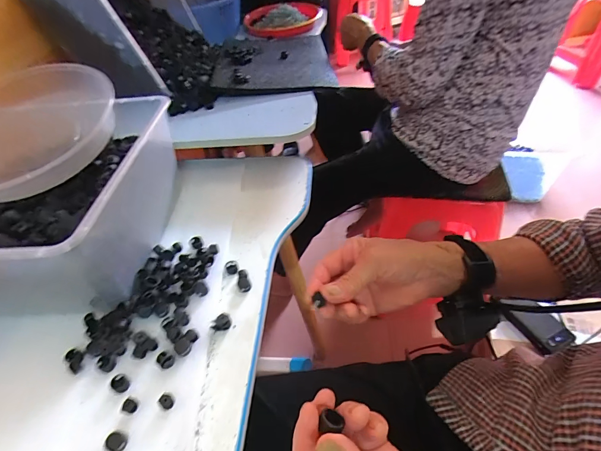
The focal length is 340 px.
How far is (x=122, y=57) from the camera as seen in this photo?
0.629 meters

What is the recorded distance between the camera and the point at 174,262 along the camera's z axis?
0.445 meters

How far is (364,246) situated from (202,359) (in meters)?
0.209

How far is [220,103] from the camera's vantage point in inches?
26.25

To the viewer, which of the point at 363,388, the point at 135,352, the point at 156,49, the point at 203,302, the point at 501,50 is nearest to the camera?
the point at 135,352

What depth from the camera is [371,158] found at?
731mm

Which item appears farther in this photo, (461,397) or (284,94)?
(284,94)

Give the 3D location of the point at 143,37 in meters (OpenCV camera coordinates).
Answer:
(-0.310, -0.370, 0.677)

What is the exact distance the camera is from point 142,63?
621 mm

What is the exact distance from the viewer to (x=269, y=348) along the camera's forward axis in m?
1.030

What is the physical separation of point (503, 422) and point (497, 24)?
584 millimetres

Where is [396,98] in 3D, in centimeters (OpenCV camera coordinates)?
(19.5, -25.5, 68.5)

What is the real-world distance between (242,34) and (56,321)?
0.865 metres

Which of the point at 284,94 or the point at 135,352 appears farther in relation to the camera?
the point at 284,94

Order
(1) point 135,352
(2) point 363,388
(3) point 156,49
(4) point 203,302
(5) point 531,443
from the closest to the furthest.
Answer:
1. (5) point 531,443
2. (1) point 135,352
3. (4) point 203,302
4. (2) point 363,388
5. (3) point 156,49

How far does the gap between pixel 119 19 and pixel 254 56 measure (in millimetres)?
299

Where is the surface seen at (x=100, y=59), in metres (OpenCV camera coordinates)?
(-0.375, -0.312, 0.643)

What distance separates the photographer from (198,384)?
1.120 ft

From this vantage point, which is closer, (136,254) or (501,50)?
(136,254)

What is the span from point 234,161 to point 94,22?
33.5 centimetres

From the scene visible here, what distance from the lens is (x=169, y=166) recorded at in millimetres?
556

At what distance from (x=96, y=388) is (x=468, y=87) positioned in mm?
702

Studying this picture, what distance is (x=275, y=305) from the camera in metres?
1.183
